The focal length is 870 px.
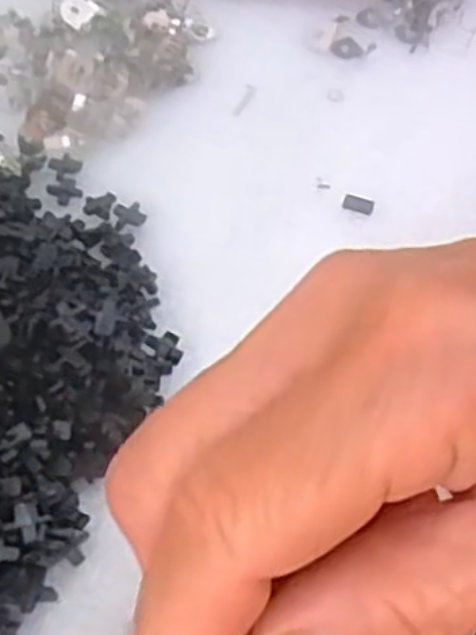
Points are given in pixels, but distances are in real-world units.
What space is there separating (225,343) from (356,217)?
65mm

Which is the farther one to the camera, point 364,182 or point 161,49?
point 161,49

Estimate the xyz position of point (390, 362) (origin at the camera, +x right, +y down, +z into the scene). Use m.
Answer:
(0.022, 0.006, 0.125)

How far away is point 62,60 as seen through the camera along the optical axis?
1.059 ft

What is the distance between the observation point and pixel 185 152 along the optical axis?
0.302m

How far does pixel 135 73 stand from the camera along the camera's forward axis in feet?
1.050

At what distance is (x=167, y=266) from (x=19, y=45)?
11.6cm

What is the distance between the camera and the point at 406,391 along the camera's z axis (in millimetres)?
124

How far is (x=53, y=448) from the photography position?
0.754ft

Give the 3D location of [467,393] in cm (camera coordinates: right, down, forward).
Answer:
(3.3, 1.1, 12.4)

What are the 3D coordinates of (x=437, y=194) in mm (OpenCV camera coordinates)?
(69, -42, 293)

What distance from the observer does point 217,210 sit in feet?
0.951

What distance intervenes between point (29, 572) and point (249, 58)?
0.660 ft

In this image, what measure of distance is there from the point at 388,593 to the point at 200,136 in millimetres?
201

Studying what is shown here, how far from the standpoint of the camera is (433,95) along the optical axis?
1.051 ft

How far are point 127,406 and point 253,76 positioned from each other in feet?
0.480

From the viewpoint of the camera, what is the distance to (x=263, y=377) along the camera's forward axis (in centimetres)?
14.6

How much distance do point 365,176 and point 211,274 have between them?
0.218ft

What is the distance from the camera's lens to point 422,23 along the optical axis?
0.338m

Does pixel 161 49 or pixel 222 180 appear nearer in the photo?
pixel 222 180
